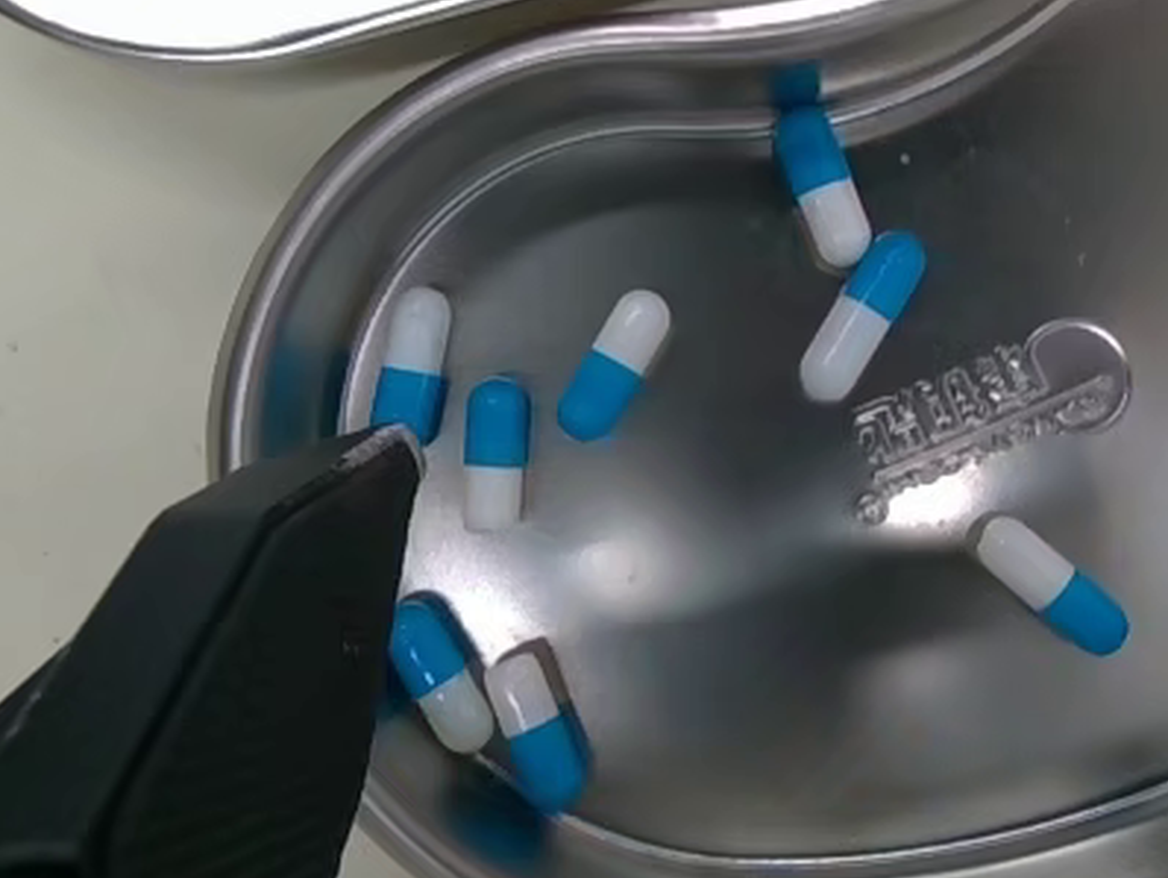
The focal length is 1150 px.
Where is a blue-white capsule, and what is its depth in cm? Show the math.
Location: (878, 292)
Edges: (810, 398), (912, 237)
Size in pixels = √((912 - 810)² + (398 - 237)²) = 191 px
True size ≈ 2.4 cm
Depth = focal length · true size / size in pixels = 1150 · 2.4 / 191 = 14.5 cm
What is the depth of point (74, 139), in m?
0.150
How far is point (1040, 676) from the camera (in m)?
0.146
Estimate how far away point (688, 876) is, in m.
0.136
